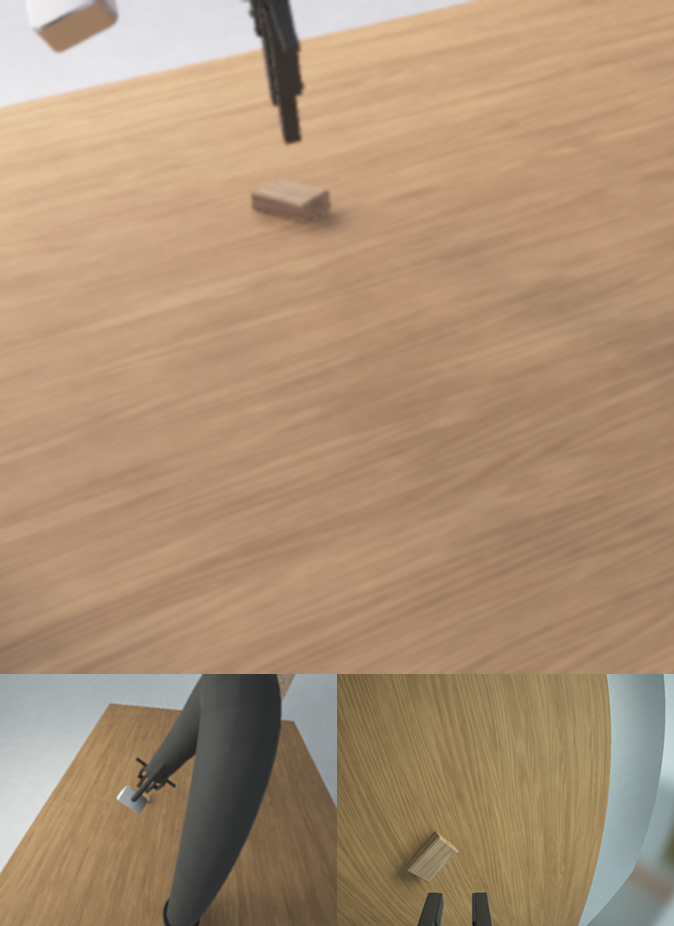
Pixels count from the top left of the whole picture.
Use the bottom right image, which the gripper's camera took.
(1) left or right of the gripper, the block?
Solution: Hmm, left.
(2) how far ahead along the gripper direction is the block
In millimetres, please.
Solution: 40 millimetres.
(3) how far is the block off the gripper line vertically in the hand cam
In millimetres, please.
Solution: Moving 12 millimetres up aligns it.
